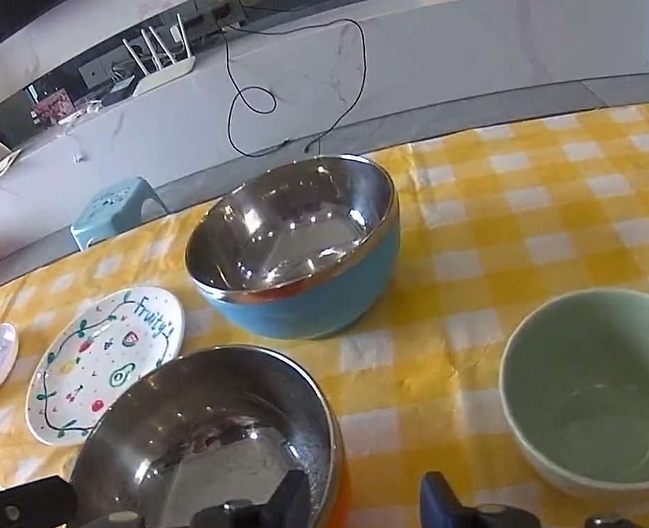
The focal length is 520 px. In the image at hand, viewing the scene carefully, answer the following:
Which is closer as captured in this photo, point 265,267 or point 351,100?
point 265,267

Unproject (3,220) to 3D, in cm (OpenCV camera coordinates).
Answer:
(-114.8, -20.5, 163.8)

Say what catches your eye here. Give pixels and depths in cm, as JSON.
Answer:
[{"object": "pale green bowl", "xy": [614, 391], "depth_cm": 21.2}, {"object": "blue steel-lined bowl", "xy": [297, 250], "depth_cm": 32.4}]

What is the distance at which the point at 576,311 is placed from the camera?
0.213 metres

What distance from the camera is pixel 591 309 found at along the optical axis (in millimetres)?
212

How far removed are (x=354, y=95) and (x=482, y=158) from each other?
3.565 feet

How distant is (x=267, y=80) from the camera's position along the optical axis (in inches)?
55.35

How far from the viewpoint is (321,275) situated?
0.828ft

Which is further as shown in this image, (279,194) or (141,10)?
(141,10)

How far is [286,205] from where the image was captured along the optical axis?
0.333 metres

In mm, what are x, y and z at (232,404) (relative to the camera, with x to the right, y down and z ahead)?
(-37, 55, 204)

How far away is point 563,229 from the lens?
0.324m

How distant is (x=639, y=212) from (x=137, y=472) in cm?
34.0

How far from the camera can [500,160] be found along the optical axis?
405mm

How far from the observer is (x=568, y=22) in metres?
1.258

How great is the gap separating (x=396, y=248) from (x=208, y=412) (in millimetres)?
138

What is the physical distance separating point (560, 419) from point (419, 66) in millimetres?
1322

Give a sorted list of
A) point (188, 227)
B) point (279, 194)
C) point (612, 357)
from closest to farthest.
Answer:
1. point (612, 357)
2. point (279, 194)
3. point (188, 227)
